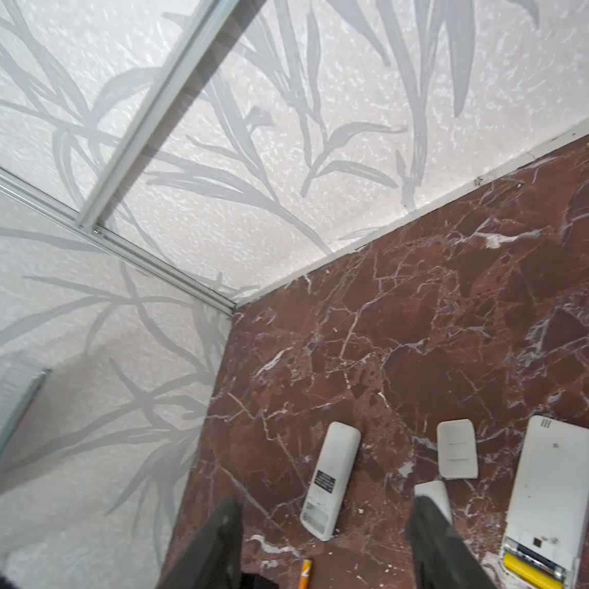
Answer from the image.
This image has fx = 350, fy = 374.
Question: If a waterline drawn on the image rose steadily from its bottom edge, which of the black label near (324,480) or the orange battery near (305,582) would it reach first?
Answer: the orange battery

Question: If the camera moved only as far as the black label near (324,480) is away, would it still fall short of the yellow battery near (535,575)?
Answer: no

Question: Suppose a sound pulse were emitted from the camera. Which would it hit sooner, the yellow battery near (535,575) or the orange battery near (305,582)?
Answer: the yellow battery

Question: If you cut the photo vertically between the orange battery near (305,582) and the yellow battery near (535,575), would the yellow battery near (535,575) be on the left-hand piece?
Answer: no

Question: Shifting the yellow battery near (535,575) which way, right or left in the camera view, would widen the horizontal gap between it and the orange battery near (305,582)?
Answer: right

